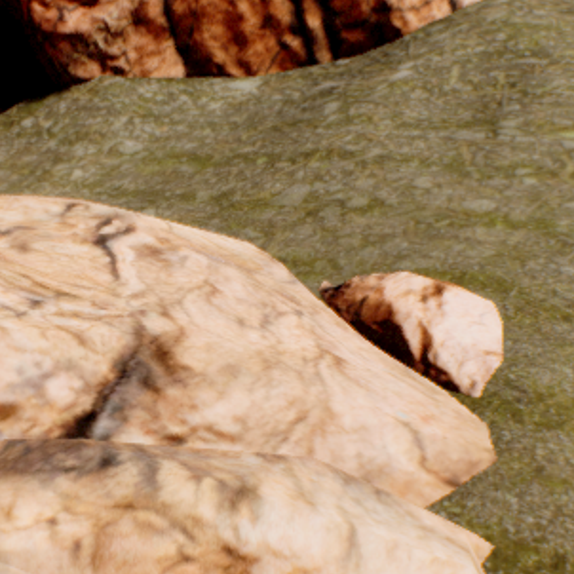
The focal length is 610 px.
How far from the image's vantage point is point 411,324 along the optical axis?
11472 millimetres

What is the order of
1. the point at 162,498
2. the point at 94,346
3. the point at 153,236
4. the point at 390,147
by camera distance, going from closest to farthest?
the point at 162,498
the point at 94,346
the point at 153,236
the point at 390,147

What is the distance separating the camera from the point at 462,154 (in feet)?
64.0

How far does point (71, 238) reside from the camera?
1129 cm

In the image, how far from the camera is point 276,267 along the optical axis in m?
14.7

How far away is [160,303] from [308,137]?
46.6ft

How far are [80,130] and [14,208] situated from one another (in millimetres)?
16129

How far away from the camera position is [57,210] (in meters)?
12.5

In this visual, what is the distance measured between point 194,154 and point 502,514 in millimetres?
18951

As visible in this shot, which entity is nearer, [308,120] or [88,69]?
[308,120]

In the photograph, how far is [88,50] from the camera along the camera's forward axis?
30372 millimetres

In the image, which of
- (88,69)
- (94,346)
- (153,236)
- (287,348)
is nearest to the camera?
(94,346)

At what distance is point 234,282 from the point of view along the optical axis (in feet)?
37.0

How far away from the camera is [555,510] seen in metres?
8.04

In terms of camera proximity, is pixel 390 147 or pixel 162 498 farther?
pixel 390 147

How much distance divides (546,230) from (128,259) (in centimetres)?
941

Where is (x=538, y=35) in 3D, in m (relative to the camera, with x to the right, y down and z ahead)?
(9.49, -9.74, 27.34)

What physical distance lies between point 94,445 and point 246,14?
2875 cm

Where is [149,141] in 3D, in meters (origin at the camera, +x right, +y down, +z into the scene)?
(-6.03, -6.16, 26.00)

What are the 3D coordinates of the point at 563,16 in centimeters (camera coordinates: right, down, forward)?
(1122, -1125, 2964)

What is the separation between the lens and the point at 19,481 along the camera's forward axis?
5.60m

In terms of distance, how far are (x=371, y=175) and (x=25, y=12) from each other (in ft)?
78.3
